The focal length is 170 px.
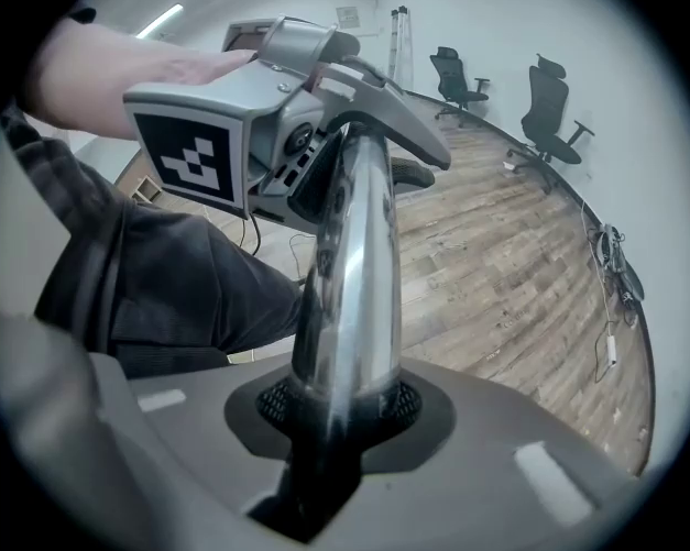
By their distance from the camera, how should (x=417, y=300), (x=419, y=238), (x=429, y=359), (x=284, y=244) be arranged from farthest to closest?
(x=284, y=244) > (x=419, y=238) > (x=417, y=300) > (x=429, y=359)

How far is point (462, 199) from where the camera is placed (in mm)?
986

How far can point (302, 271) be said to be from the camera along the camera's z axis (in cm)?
97.1

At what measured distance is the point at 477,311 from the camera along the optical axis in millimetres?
703

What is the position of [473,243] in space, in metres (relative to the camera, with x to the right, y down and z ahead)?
(0.775, -0.186, 0.848)

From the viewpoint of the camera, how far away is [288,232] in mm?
1109

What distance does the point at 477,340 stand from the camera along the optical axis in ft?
2.13

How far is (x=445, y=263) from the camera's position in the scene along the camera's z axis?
0.84 metres

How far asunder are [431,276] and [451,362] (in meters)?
0.43

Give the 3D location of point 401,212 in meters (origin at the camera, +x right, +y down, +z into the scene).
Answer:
(0.371, -0.411, 1.023)

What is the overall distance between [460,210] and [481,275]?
0.48 metres

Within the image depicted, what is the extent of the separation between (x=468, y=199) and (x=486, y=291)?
0.70 metres

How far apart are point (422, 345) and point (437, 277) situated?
0.36 m

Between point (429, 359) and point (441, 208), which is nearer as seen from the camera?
point (429, 359)

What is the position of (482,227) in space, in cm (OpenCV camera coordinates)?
(89.3, -30.6, 87.8)

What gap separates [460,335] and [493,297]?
291 millimetres

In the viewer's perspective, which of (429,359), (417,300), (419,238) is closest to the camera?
(429,359)

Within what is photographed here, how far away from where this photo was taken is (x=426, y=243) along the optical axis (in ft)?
2.97

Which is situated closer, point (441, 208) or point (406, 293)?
point (406, 293)

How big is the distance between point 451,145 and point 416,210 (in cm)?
113.9

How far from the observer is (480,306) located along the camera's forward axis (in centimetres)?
70.9

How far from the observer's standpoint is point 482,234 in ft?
2.81
